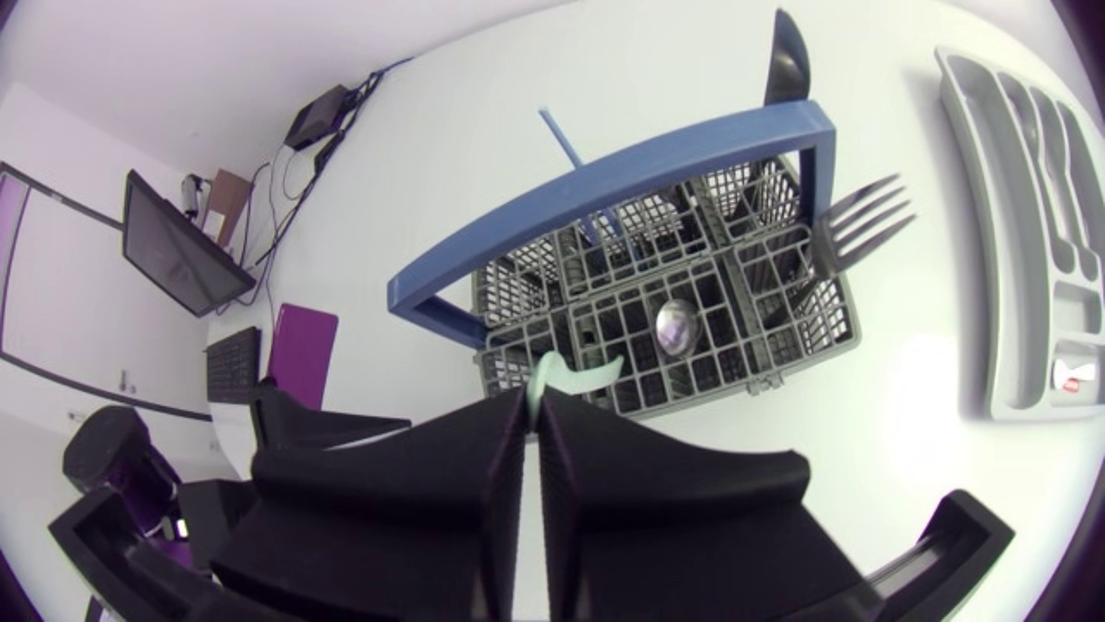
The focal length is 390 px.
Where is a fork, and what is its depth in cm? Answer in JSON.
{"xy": [858, 216], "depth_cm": 10.6}
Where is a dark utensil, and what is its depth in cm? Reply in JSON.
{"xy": [786, 61], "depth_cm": 10.3}
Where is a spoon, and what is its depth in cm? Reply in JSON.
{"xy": [674, 325], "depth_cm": 17.6}
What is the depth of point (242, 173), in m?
1.532
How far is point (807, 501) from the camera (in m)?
0.216
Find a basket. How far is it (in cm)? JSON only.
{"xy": [760, 372], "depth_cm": 17.0}
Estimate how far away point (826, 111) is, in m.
0.284
